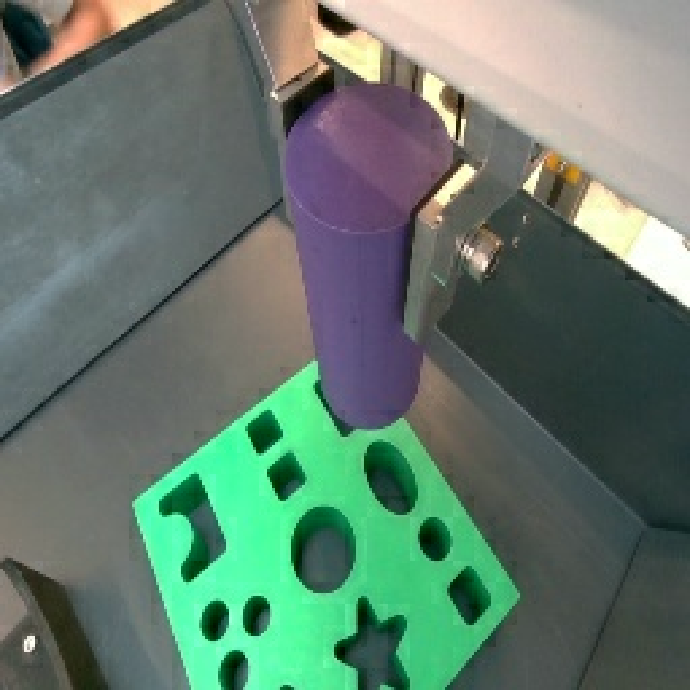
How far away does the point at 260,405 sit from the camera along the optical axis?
1.308 ft

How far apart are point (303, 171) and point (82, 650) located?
36.7 centimetres

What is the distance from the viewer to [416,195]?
0.117m

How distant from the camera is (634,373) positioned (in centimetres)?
34.3

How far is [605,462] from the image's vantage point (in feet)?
1.317

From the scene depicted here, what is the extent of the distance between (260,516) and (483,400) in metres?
0.255

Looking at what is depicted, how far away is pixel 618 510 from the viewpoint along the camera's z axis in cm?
40.3

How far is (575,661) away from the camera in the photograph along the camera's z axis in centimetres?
34.9

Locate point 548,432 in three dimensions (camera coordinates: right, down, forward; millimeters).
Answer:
(221, 69, 438)

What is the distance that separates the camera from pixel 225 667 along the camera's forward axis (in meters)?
0.315

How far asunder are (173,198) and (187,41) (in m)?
0.148

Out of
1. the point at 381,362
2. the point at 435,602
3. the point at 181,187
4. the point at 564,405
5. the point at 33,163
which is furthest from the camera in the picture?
the point at 181,187

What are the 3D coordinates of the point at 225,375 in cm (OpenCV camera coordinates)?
(-12.7, 2.7, 47.4)

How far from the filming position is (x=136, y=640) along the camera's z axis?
1.175ft

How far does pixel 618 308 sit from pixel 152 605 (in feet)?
1.428

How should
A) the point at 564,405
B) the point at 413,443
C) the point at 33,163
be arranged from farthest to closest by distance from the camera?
1. the point at 33,163
2. the point at 564,405
3. the point at 413,443

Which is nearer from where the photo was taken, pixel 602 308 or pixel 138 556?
pixel 602 308

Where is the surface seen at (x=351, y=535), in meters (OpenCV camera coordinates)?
(0.012, 0.121, 0.356)

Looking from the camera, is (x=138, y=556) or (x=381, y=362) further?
(x=138, y=556)

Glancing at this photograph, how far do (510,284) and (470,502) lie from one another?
16.2 cm

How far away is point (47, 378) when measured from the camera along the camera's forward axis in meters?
0.458

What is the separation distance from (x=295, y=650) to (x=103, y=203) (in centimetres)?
41.8

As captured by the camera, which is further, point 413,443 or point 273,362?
point 273,362
